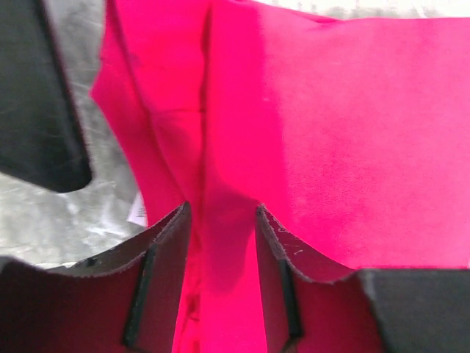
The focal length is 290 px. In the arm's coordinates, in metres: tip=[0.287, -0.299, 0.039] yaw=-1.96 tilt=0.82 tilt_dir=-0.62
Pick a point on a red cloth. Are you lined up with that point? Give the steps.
Red cloth: at (239, 104)
Where the gripper would land, going straight down: (220, 209)
Error right in the image ≈ 0.010 m
Error up in the image ≈ 0.056 m
Image right, in the arm's axes = (cos(yaw), sin(yaw)) = (cos(-1.96), sin(-1.96)) = (-0.379, -0.925)
Image up, in the arm's axes = (-sin(yaw), cos(yaw)) = (0.925, -0.379)
Move = error right * image right + error up * image up = 0.010 * (-0.379, -0.925) + 0.056 * (0.925, -0.379) = (0.048, -0.030) m
Target = tip + move = (0.287, -0.299) + (0.048, -0.030) = (0.335, -0.329) m
Distance to move = sqrt(0.048^2 + (-0.030)^2) = 0.057 m
Lined up (within 0.02 m)? 0.057 >= 0.02, so no
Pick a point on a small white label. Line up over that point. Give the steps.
Small white label: at (137, 216)
Where the gripper would land, going straight down: (220, 209)
Error right in the image ≈ -0.044 m
Error up in the image ≈ -0.006 m
Image right, in the arm's axes = (cos(yaw), sin(yaw)) = (cos(-1.96), sin(-1.96)) = (-0.379, -0.925)
Image up, in the arm's axes = (-sin(yaw), cos(yaw)) = (0.925, -0.379)
Move = error right * image right + error up * image up = -0.044 * (-0.379, -0.925) + (-0.006) * (0.925, -0.379) = (0.011, 0.043) m
Target = tip + move = (0.287, -0.299) + (0.011, 0.043) = (0.298, -0.256) m
Distance to move = sqrt(0.011^2 + 0.043^2) = 0.044 m
Already lined up (within 0.02 m)? 0.044 >= 0.02, so no
